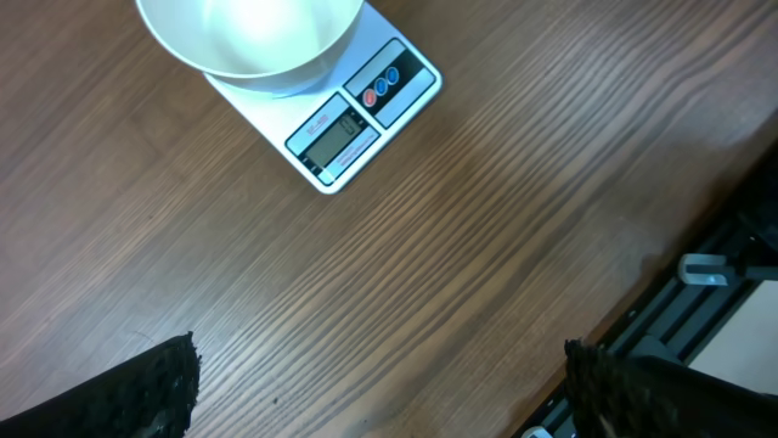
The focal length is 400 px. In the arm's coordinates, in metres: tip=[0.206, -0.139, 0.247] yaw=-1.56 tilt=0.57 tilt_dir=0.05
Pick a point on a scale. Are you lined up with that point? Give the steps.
Scale: at (328, 125)
Spot straight below the gripper: (395, 290)
Offset right in the image ~ -0.059 m
Offset up in the image ~ 0.143 m
Image right, in the arm's axes = (cos(yaw), sin(yaw)) = (cos(-1.56), sin(-1.56)) = (0.011, -1.000)
Image up, in the arm's axes = (-sin(yaw), cos(yaw)) = (1.000, 0.011)
Move = offset right * image right + offset up * image up = -0.059 * (0.011, -1.000) + 0.143 * (1.000, 0.011) = (0.142, 0.061) m
Target = tip + move = (0.206, -0.139) + (0.142, 0.061) = (0.348, -0.078) m
Distance to move = sqrt(0.142**2 + 0.061**2) = 0.155 m
Lined up (within 0.02 m)? 0.155 >= 0.02, so no
